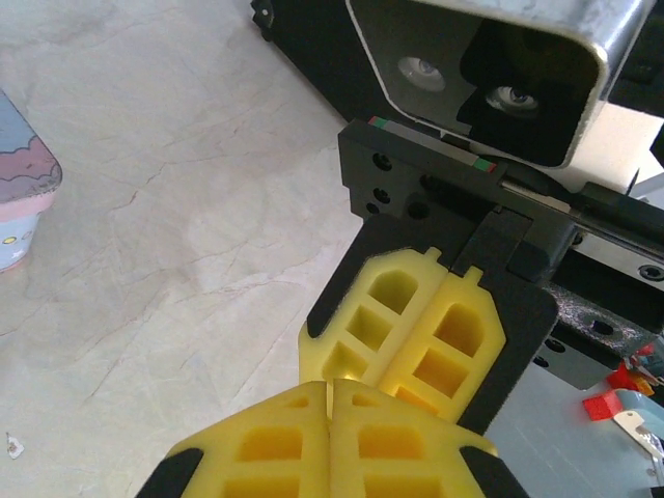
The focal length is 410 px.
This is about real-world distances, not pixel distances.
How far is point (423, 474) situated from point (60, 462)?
0.657 feet

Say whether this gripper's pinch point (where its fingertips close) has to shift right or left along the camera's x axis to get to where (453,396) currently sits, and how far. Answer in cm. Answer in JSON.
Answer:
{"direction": "right", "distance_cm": 2.8}

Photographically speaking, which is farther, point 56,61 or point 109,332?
point 56,61

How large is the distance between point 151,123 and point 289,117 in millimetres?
177

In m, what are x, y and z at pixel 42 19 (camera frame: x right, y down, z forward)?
(-0.214, -0.174, 0.304)

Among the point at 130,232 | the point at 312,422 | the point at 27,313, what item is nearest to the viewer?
the point at 312,422

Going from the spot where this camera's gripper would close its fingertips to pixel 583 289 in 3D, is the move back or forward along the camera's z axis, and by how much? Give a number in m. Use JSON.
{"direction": "forward", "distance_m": 0.023}

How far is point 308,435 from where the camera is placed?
6.7 centimetres

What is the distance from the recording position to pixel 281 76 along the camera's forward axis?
0.49m

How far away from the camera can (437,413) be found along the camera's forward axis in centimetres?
9.2

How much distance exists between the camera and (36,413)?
190mm

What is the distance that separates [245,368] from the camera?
27.2 centimetres

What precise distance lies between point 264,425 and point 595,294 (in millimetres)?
99

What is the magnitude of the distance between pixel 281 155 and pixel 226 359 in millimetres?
227

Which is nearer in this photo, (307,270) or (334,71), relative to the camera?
(307,270)

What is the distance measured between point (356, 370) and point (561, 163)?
0.220ft

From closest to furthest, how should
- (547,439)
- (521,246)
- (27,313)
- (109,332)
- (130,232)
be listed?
(521,246) → (27,313) → (109,332) → (130,232) → (547,439)

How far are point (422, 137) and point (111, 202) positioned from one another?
0.22 m

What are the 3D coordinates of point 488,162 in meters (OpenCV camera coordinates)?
(0.047, -0.026, 0.118)

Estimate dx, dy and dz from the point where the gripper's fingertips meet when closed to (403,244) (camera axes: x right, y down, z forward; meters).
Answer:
(0.020, -0.037, 0.015)

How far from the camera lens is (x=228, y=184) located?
1.140 ft

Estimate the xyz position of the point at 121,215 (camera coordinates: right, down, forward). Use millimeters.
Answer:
(-135, -23, 269)

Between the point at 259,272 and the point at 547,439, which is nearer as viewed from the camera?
the point at 259,272

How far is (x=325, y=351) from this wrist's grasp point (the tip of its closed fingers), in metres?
0.01

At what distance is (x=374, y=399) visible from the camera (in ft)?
0.26

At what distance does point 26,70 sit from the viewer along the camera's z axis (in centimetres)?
27.5

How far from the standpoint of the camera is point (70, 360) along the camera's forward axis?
209 millimetres
